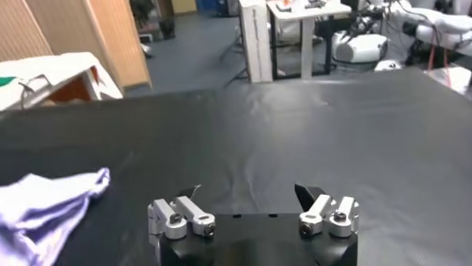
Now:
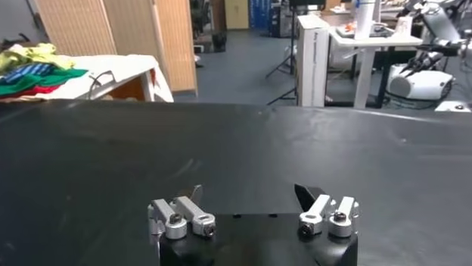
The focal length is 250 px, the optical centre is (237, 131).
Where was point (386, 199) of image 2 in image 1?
[308, 157]
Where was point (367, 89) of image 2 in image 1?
[310, 59]
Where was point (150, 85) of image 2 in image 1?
[94, 83]
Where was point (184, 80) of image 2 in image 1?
[135, 73]
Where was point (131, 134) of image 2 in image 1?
[71, 137]
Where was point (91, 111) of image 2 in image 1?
[23, 120]
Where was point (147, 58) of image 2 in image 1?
[84, 55]
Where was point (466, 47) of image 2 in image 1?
[389, 10]
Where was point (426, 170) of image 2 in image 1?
[342, 126]
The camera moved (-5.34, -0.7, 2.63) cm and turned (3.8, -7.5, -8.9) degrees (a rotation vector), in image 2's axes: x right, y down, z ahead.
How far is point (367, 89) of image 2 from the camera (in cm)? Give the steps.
Same point in image 1: (310, 59)
Lens distortion: small
Corrected for the turn = (310, 59) rotated by (-3.8, 7.5, 8.9) degrees = (355, 88)
Shift in x = 355 − 367 = -12 px
Pixels from centre = 355 − 237 = 118 px
Depth = (focal length × move right − pixels from centre × move ahead) ÷ shift = (250 × (-5.34) − 118 × 2.63) ÷ (-12) = (-1335 − 310.34) ÷ (-12) = -1645.34 ÷ (-12) = 137.1 cm
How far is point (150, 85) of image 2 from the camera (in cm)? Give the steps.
Same point in image 1: (94, 83)
Lens distortion: small
Corrected for the turn = (94, 83) rotated by (-3.8, 7.5, 8.9) degrees = (143, 85)
Shift in x = 143 − 150 = -7 px, too small to triangulate
Depth ≈ 129.5 cm
